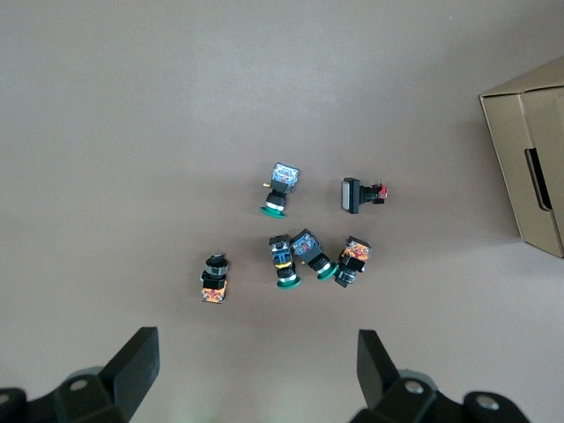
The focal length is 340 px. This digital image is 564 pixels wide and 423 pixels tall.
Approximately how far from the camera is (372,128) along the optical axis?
0.505m

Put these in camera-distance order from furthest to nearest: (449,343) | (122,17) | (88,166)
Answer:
(449,343), (88,166), (122,17)

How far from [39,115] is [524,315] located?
2.767 ft

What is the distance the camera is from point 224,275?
54.1 cm

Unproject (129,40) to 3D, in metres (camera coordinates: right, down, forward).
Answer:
(-0.218, -0.243, 0.476)

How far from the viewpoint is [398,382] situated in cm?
10.8

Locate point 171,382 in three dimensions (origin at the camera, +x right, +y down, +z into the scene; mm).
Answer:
(-204, 307, 612)

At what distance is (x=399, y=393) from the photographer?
102 mm

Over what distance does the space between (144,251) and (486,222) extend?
1.807 feet

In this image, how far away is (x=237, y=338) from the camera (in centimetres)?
59.0

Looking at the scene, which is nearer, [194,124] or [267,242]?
[194,124]

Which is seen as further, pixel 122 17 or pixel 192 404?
pixel 192 404

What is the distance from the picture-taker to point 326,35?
0.475 metres

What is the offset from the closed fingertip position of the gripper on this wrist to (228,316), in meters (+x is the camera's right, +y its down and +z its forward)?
(-0.084, 0.117, 0.416)

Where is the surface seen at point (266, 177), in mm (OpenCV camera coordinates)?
(-27, -54, 522)

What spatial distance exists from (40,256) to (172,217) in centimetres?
23.2

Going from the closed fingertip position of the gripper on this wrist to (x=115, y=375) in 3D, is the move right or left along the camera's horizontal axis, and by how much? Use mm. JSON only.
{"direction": "left", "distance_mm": 45}

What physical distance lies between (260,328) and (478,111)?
0.485m

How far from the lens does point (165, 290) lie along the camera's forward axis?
56.8cm

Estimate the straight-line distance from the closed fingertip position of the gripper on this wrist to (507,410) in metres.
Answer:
0.101

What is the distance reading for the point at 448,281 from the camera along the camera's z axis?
564 mm

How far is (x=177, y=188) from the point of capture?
0.526 meters

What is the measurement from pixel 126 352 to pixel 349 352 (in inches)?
21.15

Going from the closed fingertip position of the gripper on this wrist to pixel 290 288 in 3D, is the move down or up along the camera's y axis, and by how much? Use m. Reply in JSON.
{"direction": "down", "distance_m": 0.058}

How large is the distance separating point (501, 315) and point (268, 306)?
40.0 centimetres

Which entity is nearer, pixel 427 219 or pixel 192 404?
pixel 427 219

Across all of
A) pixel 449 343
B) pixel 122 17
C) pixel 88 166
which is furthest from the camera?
pixel 449 343
